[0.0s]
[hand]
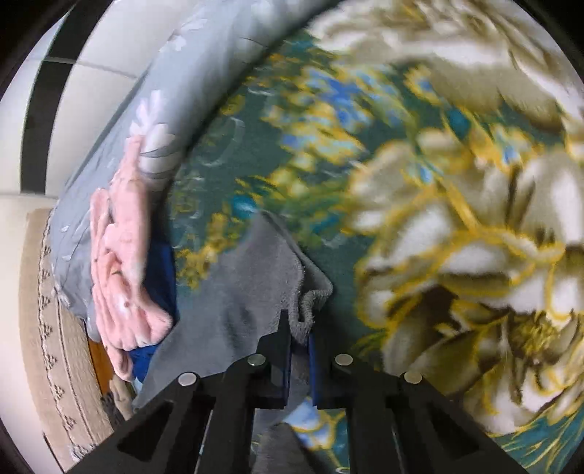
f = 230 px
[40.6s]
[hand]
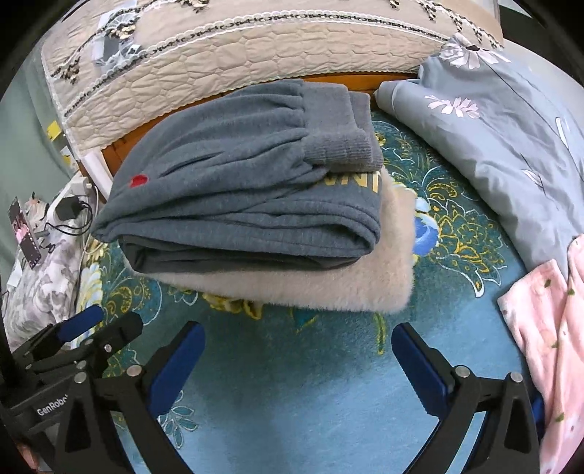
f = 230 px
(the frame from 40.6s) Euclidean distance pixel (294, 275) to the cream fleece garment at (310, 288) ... 14 mm
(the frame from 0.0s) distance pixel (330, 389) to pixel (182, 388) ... 47 mm
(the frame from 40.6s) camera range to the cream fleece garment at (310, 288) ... 145 mm
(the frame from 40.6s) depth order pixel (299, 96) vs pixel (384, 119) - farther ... Pixel (384, 119)
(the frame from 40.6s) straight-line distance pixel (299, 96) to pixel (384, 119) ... 432 mm
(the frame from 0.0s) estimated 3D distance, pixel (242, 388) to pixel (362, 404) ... 36 mm
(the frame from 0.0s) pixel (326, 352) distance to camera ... 79 mm
